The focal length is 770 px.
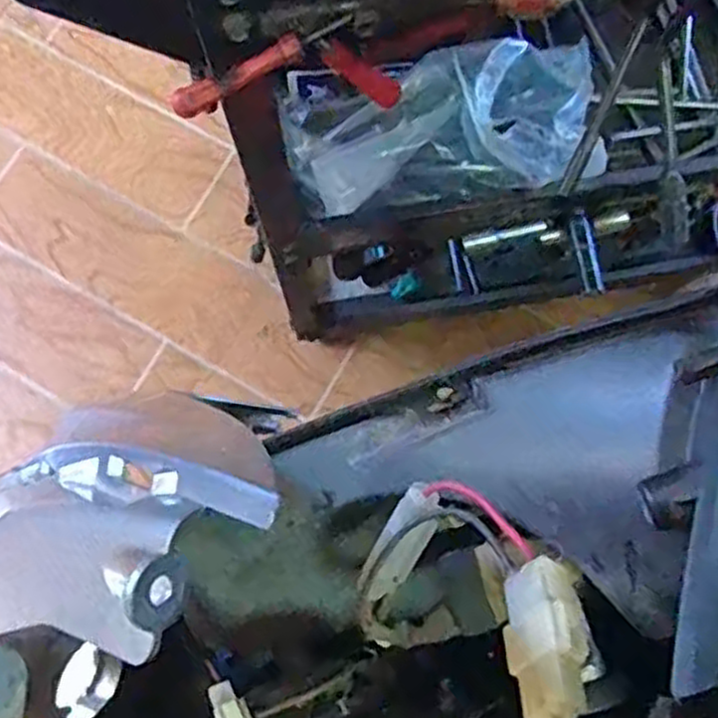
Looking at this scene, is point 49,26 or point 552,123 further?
point 49,26

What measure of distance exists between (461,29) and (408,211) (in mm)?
183

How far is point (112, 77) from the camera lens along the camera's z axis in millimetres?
1177

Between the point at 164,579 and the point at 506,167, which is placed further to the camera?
the point at 506,167

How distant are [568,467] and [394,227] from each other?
434 millimetres

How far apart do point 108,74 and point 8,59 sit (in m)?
0.16

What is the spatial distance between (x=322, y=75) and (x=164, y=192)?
555mm

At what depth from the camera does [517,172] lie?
0.63 meters

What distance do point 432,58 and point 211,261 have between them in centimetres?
56.7

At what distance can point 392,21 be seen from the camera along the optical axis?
14.62 inches

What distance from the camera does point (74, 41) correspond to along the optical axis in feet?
3.87

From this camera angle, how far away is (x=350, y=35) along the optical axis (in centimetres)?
37.2

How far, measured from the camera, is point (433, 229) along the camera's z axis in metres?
0.67

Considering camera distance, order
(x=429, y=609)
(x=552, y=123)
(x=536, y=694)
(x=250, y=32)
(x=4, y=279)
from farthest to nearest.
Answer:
(x=4, y=279) → (x=552, y=123) → (x=250, y=32) → (x=429, y=609) → (x=536, y=694)

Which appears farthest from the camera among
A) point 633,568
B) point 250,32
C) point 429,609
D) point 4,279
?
point 4,279

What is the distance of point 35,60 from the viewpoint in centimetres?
117.4

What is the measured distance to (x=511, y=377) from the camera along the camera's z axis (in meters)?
0.29

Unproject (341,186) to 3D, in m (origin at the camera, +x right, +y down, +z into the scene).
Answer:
(-0.015, -0.148, 0.655)

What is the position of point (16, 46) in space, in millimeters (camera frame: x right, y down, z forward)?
(-532, -486, 1174)

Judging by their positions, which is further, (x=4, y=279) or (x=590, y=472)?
(x=4, y=279)

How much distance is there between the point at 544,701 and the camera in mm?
210

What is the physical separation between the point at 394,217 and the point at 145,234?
59.4 centimetres

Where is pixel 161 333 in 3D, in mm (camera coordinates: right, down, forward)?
(-288, -37, 1113)
